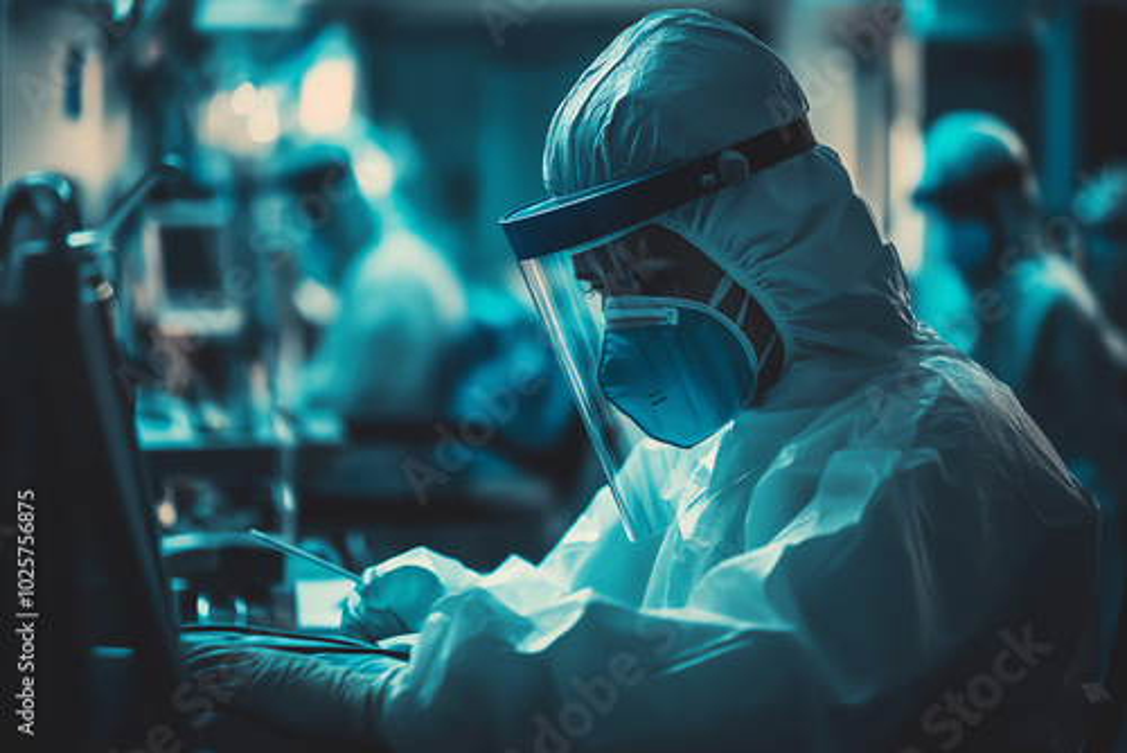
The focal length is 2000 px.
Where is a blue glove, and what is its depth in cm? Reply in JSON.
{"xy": [402, 594], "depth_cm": 146.2}
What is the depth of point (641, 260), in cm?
136.0
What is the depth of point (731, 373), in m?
1.353
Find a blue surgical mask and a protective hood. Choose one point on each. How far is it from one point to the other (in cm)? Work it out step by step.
Blue surgical mask: pixel (677, 364), depth ≈ 136.3 cm
Protective hood: pixel (756, 215), depth ≈ 132.6 cm
Difference across the image ≈ 11.1 cm
Depth difference = 136.3 - 132.6 = 3.7 cm
Distance = sqrt(difference across the image^2 + depth difference^2) = sqrt(11.1^2 + 3.7^2) = 11.7 cm
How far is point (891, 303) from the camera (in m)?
1.339
